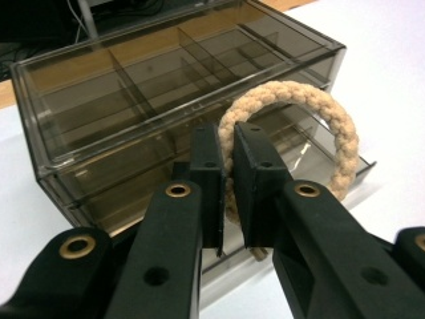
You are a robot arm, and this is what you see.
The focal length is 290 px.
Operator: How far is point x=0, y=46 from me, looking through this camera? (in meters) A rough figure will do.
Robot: The depth is 1.80 meters.
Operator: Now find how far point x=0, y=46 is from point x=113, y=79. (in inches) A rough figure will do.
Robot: 82 inches or so.
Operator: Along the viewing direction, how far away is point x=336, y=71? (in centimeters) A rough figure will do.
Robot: Approximately 24 centimeters.
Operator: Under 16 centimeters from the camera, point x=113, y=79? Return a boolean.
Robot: false
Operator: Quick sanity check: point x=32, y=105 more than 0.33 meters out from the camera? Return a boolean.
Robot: false
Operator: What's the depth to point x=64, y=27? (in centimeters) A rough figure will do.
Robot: It's roughly 155 centimeters from the lens.
